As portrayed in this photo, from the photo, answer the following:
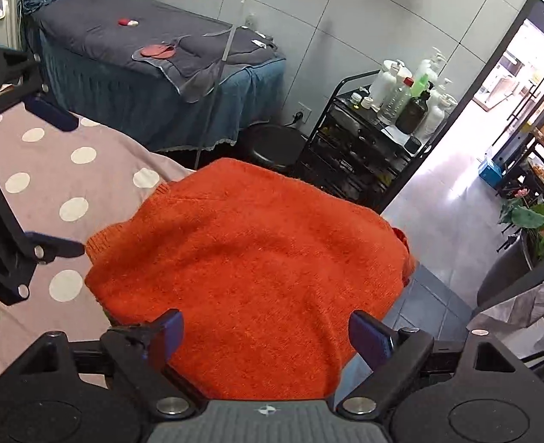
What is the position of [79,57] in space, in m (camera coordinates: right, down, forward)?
(-0.918, -0.807, 1.187)

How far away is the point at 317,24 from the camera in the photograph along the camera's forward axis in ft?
4.331

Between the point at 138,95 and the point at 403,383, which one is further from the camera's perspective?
the point at 138,95

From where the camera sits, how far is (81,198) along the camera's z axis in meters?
0.584

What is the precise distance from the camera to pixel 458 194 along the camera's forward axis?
2107mm

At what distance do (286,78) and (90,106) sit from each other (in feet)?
3.290

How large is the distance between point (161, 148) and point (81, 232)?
2.598ft

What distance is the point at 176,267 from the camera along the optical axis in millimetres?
183

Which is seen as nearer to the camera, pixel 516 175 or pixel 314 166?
pixel 314 166

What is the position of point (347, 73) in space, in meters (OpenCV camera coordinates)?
(0.359, -0.712, 1.385)

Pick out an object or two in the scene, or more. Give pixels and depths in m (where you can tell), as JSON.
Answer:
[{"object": "blue-skirted massage bed", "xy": [132, 101], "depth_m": 1.160}, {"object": "mauve cover", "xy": [54, 178], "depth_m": 0.583}, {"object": "folded orange knitted sweater", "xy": [250, 264]}]

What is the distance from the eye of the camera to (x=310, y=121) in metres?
1.631

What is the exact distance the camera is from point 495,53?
892 mm

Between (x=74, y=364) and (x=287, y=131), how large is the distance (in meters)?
1.420

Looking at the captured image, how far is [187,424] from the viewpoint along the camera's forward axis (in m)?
0.050

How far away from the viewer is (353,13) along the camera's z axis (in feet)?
3.927

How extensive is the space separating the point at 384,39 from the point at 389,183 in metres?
0.703
